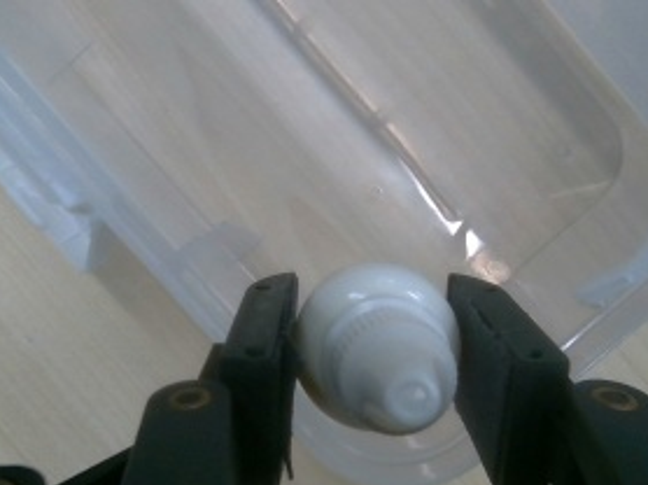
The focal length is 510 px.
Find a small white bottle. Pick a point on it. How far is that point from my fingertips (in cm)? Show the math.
Where the fingertips would meet: at (363, 309), depth ≈ 11.2 cm
Small white bottle: at (376, 329), depth ≈ 8.1 cm
Ahead = object depth − fingertip depth = 8.1 − 11.2 = -3.1 cm
Right of the fingertips ≈ 0.0 cm
Down from the fingertips ≈ 0.1 cm
Straight-line distance = √(ahead² + right² + down²) = √((-3.1)² + 0.0² + 0.1²) = 3.1 cm
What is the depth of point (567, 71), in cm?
23.9
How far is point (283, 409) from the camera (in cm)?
8.0
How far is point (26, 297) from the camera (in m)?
0.242
